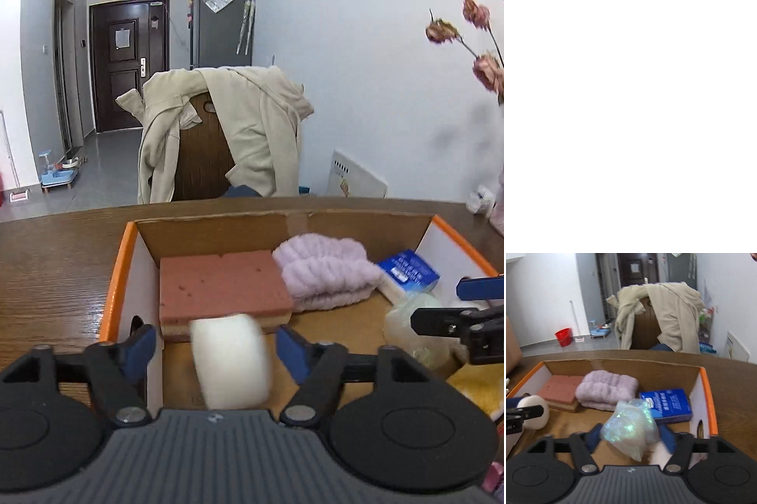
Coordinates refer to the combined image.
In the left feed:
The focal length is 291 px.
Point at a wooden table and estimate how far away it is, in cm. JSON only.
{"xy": [35, 264], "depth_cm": 28.8}
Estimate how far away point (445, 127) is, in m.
0.588
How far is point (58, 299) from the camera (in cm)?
24.8
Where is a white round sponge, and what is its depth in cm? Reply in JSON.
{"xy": [232, 362], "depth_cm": 14.5}
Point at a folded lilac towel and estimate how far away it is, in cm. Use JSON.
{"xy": [324, 273], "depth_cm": 22.3}
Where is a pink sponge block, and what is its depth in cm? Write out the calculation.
Pixel: (222, 289)
Edge pixels: (159, 299), (286, 289)
Apparent span = sqrt((286 - 159)^2 + (299 - 289)^2) = 127 px
Actual span ≈ 9.7 cm
Distance from the camera = focal length * actual span / apparent span = 291 * 9.7 / 127 = 22.2 cm
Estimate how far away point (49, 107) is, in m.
2.226
